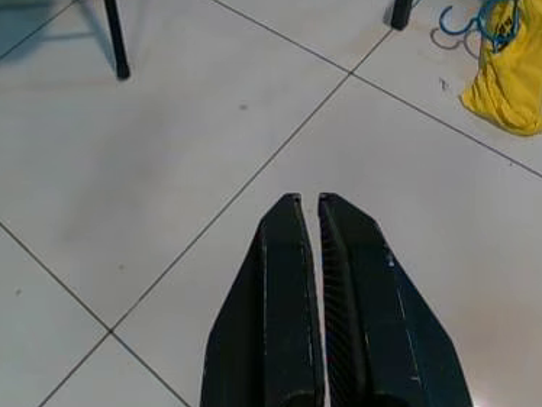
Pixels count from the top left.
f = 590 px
**Based on this photo, what's the distance between the point at (205, 73) and the point at (394, 144) (millimetres)? Just the number.**
342

**Estimate depth: the point at (123, 129). Measure in millimetres. Just the number.**
957

**How far does the camera sit from the point at (129, 45) (millimetres)? Just the number.**
1040

**Tell me the distance from the viewpoint to the point at (206, 145). Measure in millimetres. Just the number.**
932

